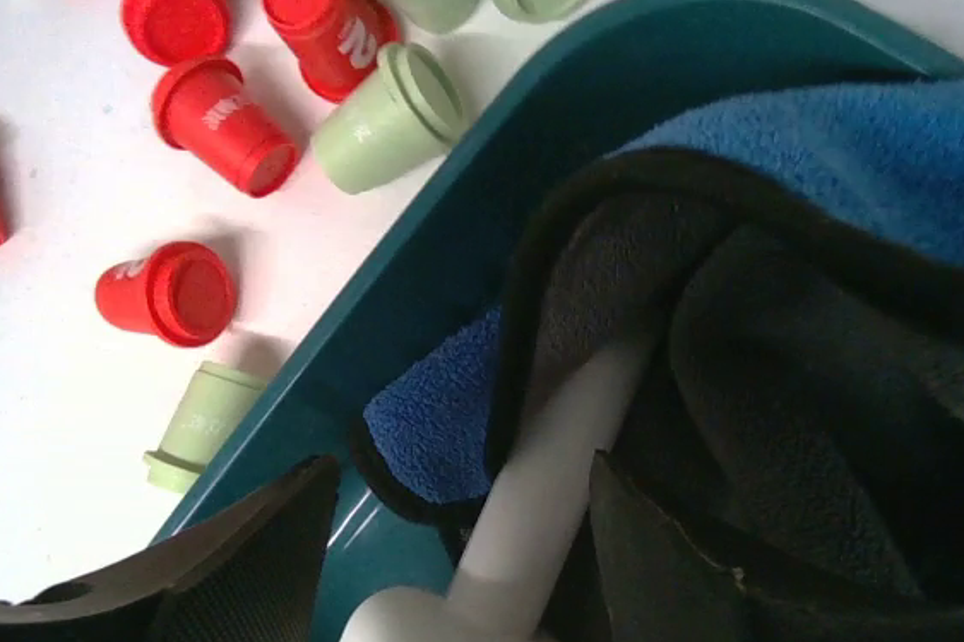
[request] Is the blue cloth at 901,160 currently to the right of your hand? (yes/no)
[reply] yes
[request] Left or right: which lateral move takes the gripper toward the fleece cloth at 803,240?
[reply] right
